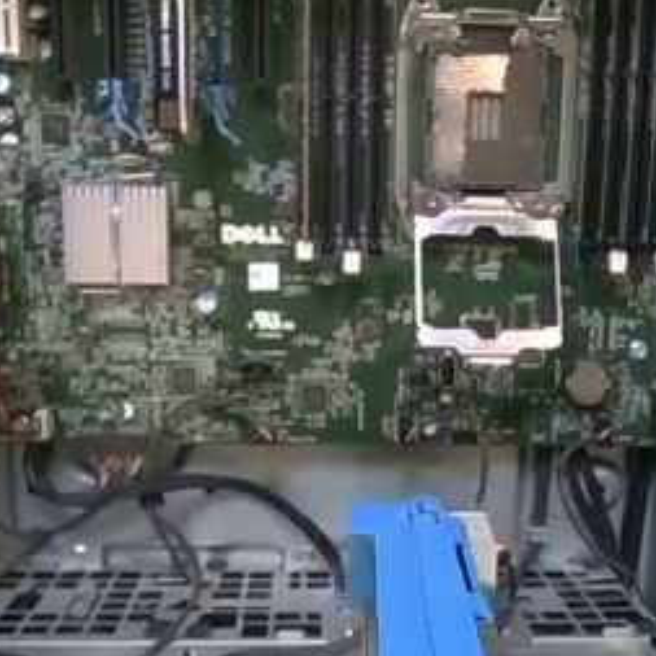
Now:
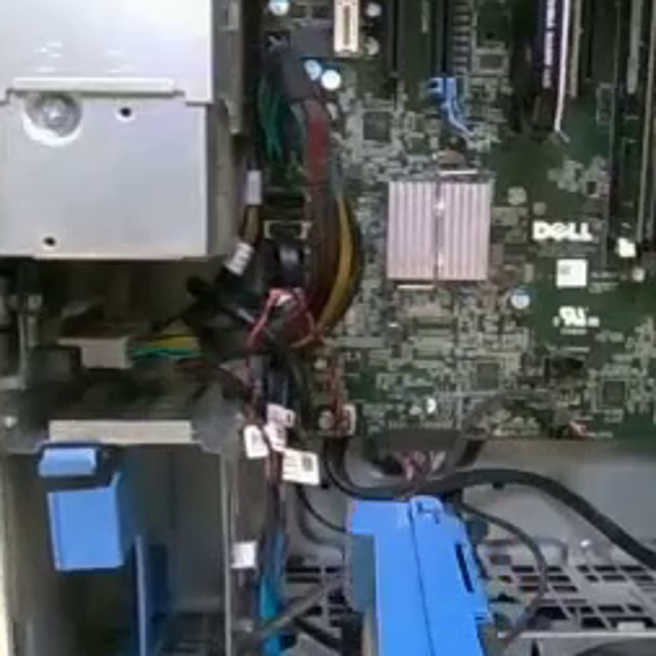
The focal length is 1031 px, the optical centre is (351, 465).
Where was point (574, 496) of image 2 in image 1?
[282, 501]
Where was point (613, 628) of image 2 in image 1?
[272, 636]
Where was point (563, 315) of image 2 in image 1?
[258, 318]
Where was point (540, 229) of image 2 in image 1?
[228, 232]
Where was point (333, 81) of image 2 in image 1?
[2, 84]
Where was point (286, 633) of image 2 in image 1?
out of view
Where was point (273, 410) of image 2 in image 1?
out of view
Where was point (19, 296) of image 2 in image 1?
out of view
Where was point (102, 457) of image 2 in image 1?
out of view
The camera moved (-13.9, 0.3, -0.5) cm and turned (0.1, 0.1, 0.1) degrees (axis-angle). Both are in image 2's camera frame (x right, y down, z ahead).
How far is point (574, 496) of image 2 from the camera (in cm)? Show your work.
Same point in image 1: (282, 501)
Lens distortion: small
Corrected for the turn = (282, 501) rotated by (-0.1, -0.1, -0.1) degrees = (280, 503)
Shift in x = 280 - 574 = -294 px
Pixels from centre = 280 - 351 = -71 px
Depth = (focal length * move right - pixels from centre * move ahead) / shift = (1031 * (-13.9) - (-71) * (-0.5)) / (-294) = (-14330.9 - 35.5) / (-294) = -14366.4 / (-294) = 48.9 cm
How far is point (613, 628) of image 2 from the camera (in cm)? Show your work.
Same point in image 1: (272, 636)
Lens distortion: small
Corrected for the turn = (272, 636) rotated by (-0.1, -0.1, -0.1) degrees = (270, 638)
Shift in x = 270 - 613 = -343 px
Pixels from centre = 270 - 351 = -81 px
Depth = (focal length * move right - pixels from centre * move ahead) / shift = (1031 * (-13.9) - (-81) * (-0.5)) / (-343) = (-14330.9 - 40.5) / (-343) = -14371.4 / (-343) = 41.9 cm
